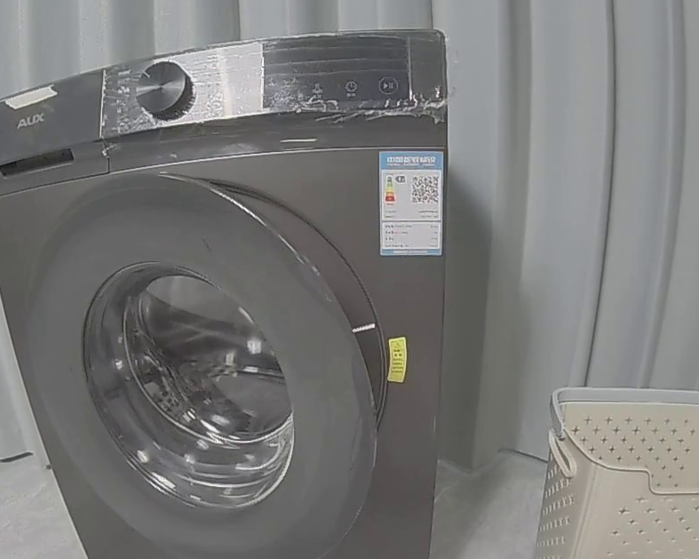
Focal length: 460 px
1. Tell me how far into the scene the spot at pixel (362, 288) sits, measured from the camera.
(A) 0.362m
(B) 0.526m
B
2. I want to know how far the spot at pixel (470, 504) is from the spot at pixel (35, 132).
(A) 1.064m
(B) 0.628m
A
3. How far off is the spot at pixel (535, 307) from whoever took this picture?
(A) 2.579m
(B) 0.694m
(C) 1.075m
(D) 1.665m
C
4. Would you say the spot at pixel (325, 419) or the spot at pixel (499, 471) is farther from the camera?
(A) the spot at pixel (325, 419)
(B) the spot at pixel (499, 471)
B
